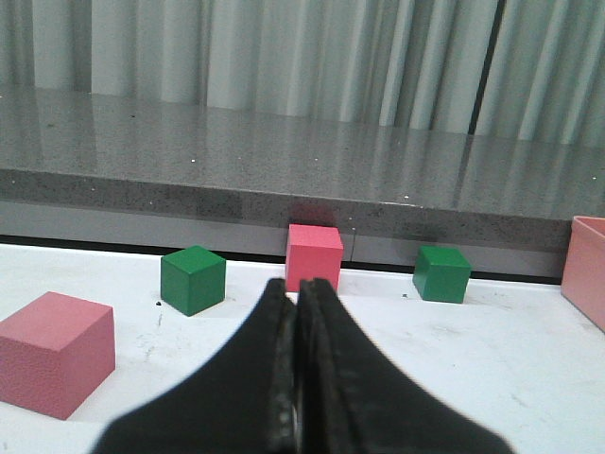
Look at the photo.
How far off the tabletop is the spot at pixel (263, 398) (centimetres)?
Measured up from the tabletop, the spot at pixel (263, 398) is at 21.2 cm.

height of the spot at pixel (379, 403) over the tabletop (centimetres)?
Measured up from the tabletop, the spot at pixel (379, 403) is at 21.2 cm.

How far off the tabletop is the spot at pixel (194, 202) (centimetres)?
The spot at pixel (194, 202) is 7.3 cm above the tabletop.

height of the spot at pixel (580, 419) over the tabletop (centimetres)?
The spot at pixel (580, 419) is 0.0 cm above the tabletop.

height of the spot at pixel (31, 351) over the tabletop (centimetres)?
Measured up from the tabletop, the spot at pixel (31, 351) is at 4.9 cm.

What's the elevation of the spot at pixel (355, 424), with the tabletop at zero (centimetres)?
Measured up from the tabletop, the spot at pixel (355, 424) is at 21.4 cm.

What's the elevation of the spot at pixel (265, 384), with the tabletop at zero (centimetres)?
Measured up from the tabletop, the spot at pixel (265, 384) is at 21.1 cm.

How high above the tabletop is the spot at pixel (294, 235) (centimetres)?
The spot at pixel (294, 235) is 5.9 cm above the tabletop.

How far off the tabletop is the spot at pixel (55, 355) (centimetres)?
The spot at pixel (55, 355) is 5.0 cm above the tabletop.

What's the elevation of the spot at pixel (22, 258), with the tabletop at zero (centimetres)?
The spot at pixel (22, 258) is 0.0 cm above the tabletop.

